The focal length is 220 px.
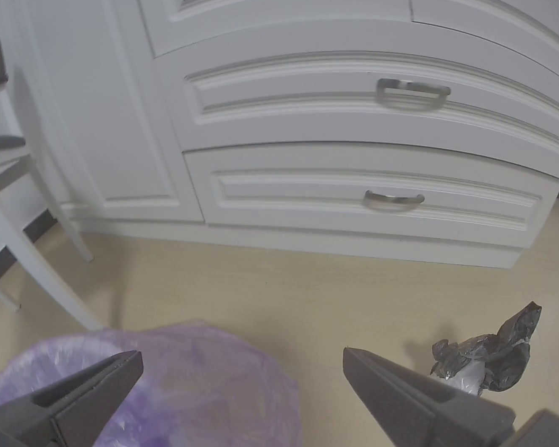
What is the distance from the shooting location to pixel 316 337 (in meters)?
0.355

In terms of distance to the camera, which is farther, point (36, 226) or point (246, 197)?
point (36, 226)

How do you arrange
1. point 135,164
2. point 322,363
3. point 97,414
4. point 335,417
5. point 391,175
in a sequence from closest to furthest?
point 97,414, point 335,417, point 322,363, point 391,175, point 135,164

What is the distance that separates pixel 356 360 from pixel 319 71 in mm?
343

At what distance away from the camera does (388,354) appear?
31.9cm

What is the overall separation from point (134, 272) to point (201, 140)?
1.288 feet

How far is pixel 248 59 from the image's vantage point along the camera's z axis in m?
0.286

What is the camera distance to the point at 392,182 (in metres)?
0.375

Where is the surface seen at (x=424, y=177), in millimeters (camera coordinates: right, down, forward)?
(255, -83, 355)

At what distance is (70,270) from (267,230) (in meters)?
0.659

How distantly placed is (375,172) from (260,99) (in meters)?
0.223

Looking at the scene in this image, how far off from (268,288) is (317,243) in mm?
150

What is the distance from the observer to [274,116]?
0.337m

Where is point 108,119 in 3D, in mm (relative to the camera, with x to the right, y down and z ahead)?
(-360, -241, 363)

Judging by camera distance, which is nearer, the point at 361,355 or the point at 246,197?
the point at 361,355

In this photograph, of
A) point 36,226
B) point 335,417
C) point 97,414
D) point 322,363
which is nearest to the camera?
point 97,414

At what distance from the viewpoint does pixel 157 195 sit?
1.585ft

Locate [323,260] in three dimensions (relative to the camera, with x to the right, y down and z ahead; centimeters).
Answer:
(10.3, 8.3, 49.9)

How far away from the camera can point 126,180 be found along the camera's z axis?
46.2 centimetres

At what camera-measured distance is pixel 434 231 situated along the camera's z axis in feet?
1.347

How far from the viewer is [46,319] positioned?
0.344 meters

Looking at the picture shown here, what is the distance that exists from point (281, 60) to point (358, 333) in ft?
1.483

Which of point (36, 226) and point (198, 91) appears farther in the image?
point (36, 226)
